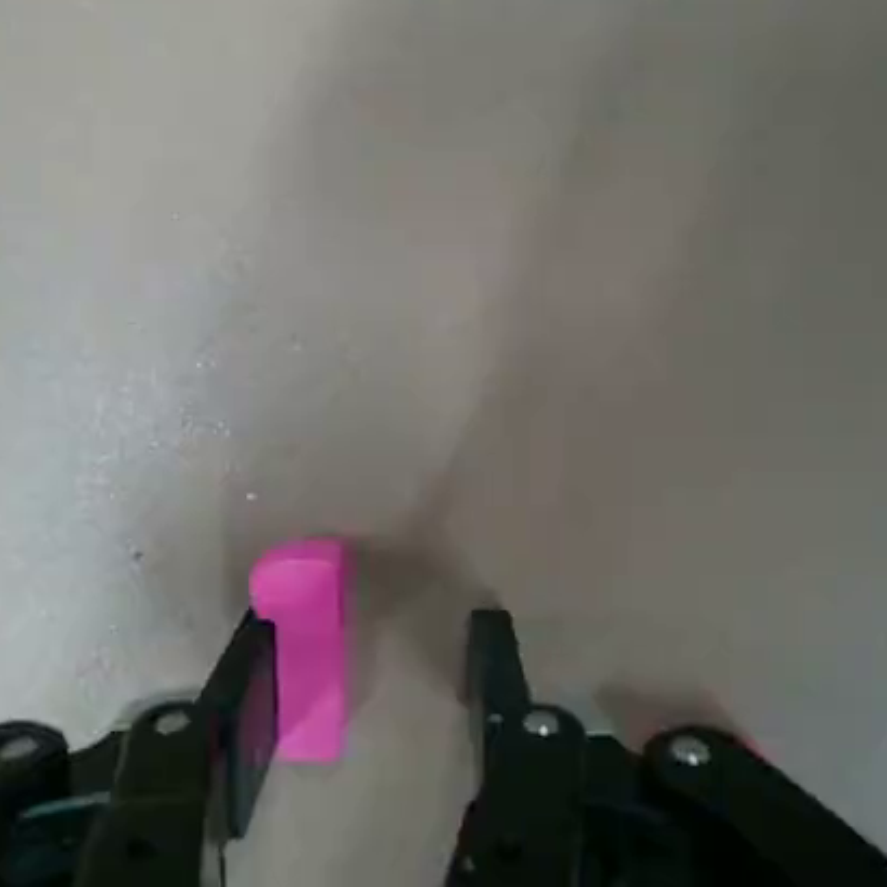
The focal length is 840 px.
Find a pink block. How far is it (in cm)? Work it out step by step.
Pixel: (299, 578)
Opposite edges: (295, 542), (301, 763)
Span in pixels = √((301 - 295)² + (763 - 542)²) = 221 px
True span ≈ 4.0 cm
Depth = focal length · true span / span in pixels = 840 · 4.0 / 221 = 15.2 cm
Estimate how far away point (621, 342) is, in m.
0.148
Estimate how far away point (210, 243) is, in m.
0.147
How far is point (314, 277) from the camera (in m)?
0.148
